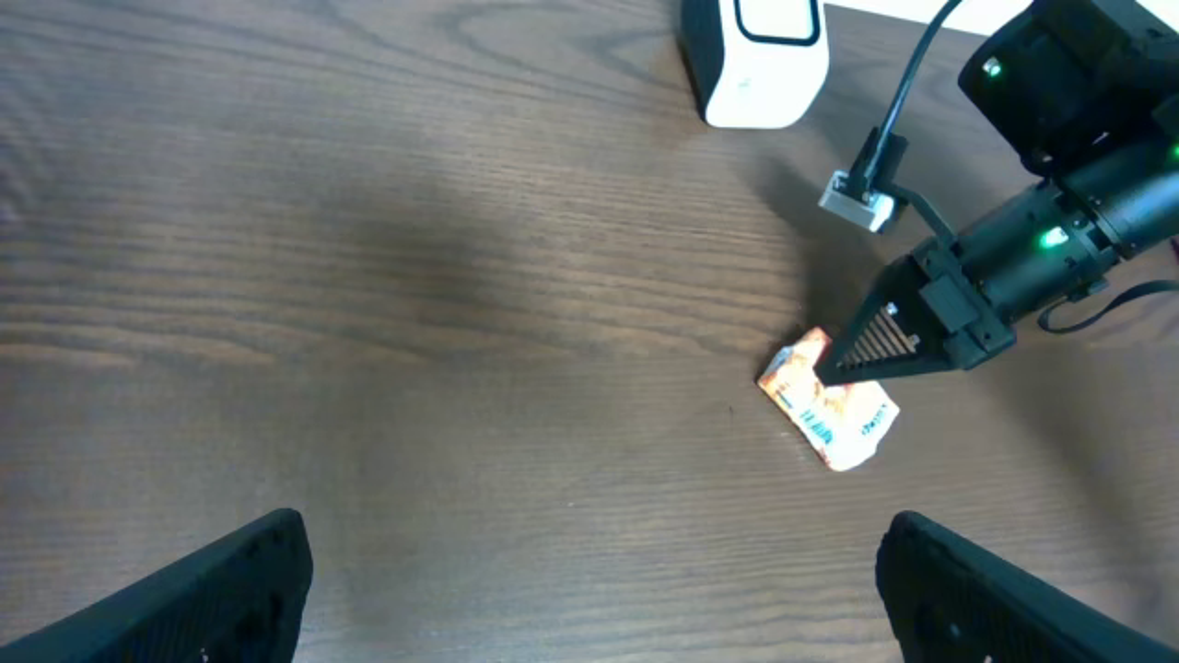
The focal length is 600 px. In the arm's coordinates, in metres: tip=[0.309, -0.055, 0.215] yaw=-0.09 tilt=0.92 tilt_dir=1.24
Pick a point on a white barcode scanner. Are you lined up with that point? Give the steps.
White barcode scanner: pixel (756, 39)
Going straight down, the gripper lands at: (455, 584)
Error right in the image ≈ 0.160 m
Error up in the image ≈ 0.343 m
Image right, in the arm's axes = (cos(yaw), sin(yaw)) = (cos(-0.09), sin(-0.09)) = (0.996, -0.090)
Image up, in the arm's axes = (-sin(yaw), cos(yaw)) = (0.090, 0.996)
Move = error right * image right + error up * image up = 0.160 * (0.996, -0.090) + 0.343 * (0.090, 0.996) = (0.190, 0.327) m
Target = tip + move = (0.309, -0.055) + (0.190, 0.327) = (0.499, 0.272) m
Distance to move = sqrt(0.190^2 + 0.327^2) = 0.378 m
Lined up (within 0.02 m)? 0.378 >= 0.02, so no
